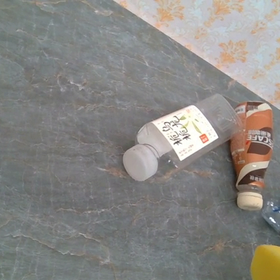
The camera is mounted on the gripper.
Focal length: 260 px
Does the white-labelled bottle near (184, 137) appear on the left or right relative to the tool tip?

That's right.

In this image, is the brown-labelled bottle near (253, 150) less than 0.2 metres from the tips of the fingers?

no

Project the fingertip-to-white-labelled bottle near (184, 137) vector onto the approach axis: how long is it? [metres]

0.229 metres from the fingertips.

